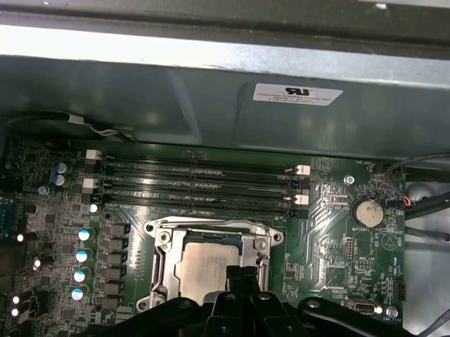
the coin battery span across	0.9 inches
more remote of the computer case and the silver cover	The silver cover
